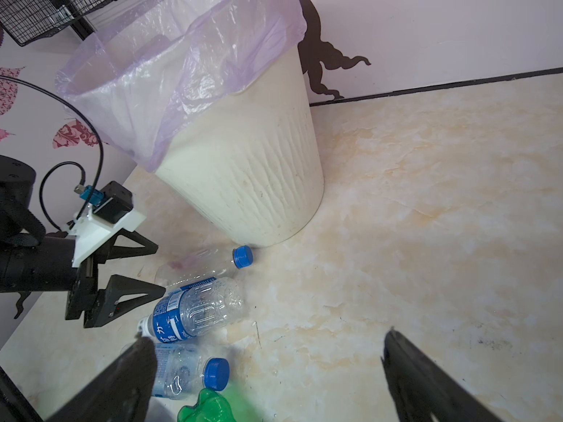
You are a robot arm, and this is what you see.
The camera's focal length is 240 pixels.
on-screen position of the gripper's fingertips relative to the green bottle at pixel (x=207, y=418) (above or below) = above
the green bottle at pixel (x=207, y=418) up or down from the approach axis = down
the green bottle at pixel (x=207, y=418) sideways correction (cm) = 7 to the left
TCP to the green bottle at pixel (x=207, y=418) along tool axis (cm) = 8
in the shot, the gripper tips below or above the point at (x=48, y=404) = above
